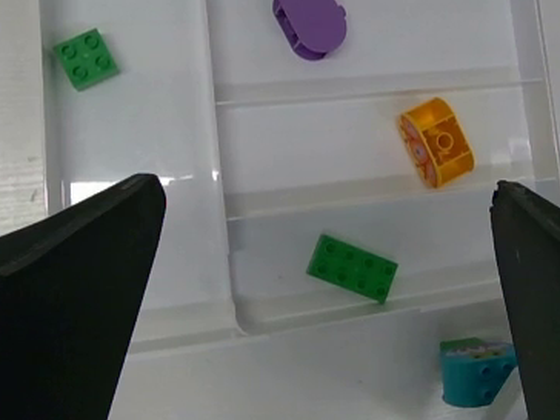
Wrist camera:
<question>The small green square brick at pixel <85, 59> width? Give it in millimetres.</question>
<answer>Around 32 millimetres across.</answer>
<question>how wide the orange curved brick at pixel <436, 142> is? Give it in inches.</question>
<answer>Around 1.7 inches across.</answer>
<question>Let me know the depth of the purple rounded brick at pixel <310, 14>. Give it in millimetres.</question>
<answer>442 millimetres.</answer>
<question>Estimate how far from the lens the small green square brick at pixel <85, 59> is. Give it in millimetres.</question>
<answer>About 412 millimetres from the camera.</answer>
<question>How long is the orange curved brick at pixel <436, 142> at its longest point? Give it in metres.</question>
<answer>My estimate is 0.065 metres.</answer>
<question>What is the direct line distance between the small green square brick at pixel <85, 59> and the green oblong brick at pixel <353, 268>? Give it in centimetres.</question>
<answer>It's about 24.2 centimetres.</answer>
